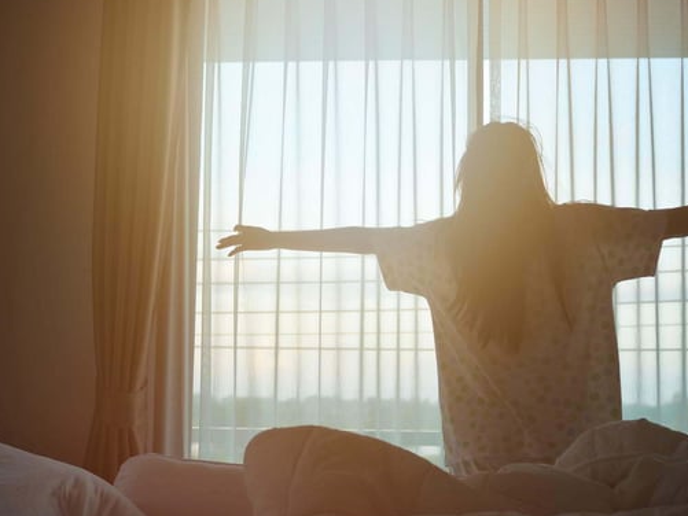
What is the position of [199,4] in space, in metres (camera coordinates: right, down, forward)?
(-0.54, -0.96, 3.50)

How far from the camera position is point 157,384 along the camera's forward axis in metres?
3.41

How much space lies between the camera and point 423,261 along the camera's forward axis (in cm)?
224

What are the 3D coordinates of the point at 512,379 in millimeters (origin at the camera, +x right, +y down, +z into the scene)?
(393, 283, 2143)

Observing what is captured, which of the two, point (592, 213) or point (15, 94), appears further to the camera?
point (15, 94)

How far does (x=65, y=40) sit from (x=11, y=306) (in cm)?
104

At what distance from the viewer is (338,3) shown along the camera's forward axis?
11.3 ft

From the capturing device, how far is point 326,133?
3392mm

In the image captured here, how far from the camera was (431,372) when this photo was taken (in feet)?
10.8

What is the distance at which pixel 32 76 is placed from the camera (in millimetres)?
3571

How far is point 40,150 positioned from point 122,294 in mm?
696

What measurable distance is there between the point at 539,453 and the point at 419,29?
183 cm

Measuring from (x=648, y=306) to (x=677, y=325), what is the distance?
12cm

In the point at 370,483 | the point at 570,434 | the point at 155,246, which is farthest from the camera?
the point at 155,246

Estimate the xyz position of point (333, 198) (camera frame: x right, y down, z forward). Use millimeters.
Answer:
(-40, -217, 3365)

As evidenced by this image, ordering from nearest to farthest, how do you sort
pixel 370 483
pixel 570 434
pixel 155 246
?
1. pixel 370 483
2. pixel 570 434
3. pixel 155 246

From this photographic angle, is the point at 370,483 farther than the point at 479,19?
No

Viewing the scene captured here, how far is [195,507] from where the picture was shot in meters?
1.92

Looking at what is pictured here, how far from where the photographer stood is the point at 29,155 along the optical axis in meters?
3.56

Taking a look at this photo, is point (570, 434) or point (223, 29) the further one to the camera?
point (223, 29)

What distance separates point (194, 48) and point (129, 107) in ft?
1.11

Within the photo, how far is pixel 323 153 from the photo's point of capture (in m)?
3.37

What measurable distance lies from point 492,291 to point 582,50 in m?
1.64
